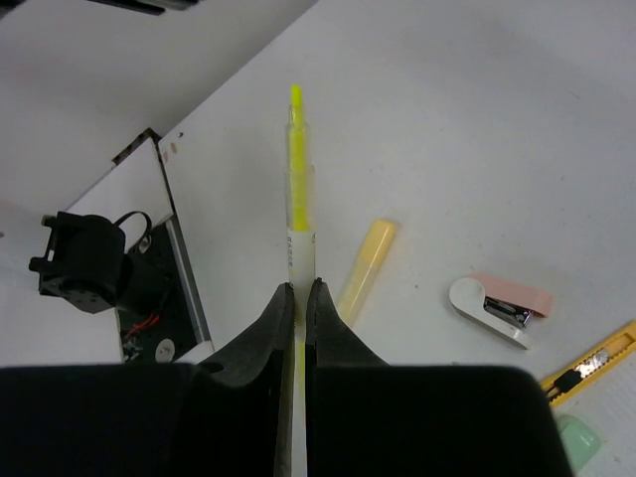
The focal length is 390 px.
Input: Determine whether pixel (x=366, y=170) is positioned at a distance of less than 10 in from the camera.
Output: No
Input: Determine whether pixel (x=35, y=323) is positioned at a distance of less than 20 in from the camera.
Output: No
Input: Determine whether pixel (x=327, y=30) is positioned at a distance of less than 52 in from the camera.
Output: Yes
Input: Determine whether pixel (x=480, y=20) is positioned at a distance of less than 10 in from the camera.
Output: No
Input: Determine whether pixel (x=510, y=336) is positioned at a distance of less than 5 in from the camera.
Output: No
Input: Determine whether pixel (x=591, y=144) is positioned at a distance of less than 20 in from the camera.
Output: Yes
